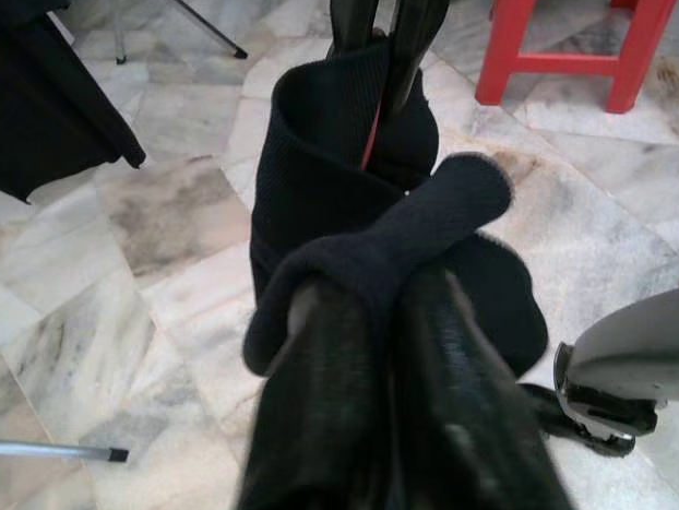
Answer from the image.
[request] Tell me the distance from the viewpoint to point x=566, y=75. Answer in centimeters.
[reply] 100.4
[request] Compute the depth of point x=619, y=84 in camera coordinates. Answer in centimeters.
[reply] 90.7
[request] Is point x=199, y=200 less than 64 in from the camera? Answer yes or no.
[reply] yes
